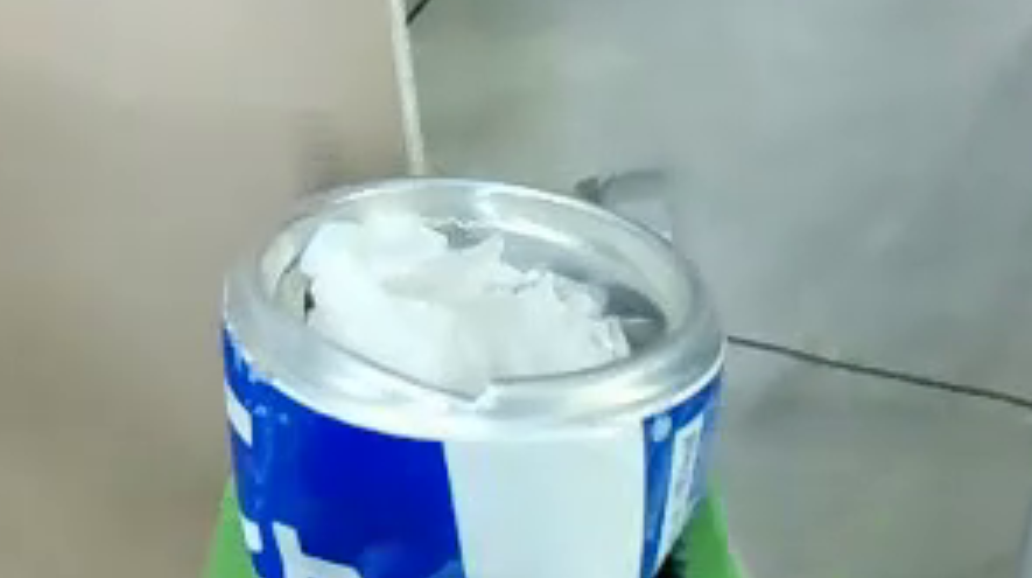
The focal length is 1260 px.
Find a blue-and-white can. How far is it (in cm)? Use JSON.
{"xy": [460, 548], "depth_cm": 11.3}
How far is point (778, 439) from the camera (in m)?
1.277
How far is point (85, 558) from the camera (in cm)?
19.2
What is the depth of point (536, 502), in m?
0.112
